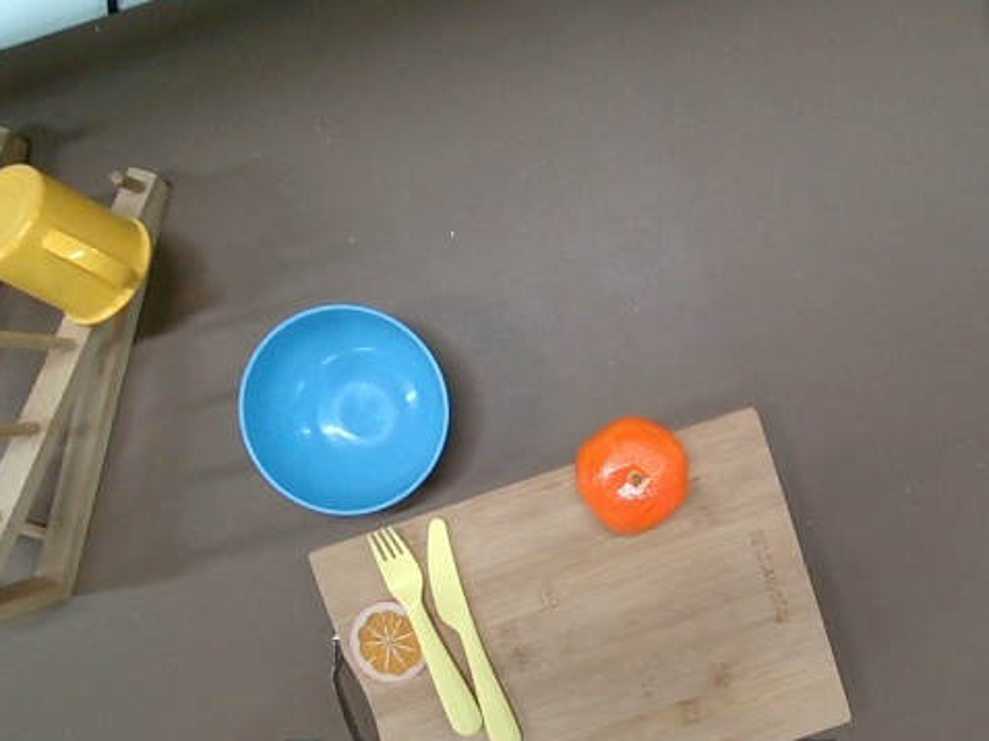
[request] Is the orange near <634, 468> too wide relative to a 4.7 centimetres gripper opening? (yes/no)
[reply] yes
[request] With respect to the picture, does the orange near <634, 468> head down or up to reach the cutting board near <661, 655>?
[reply] down
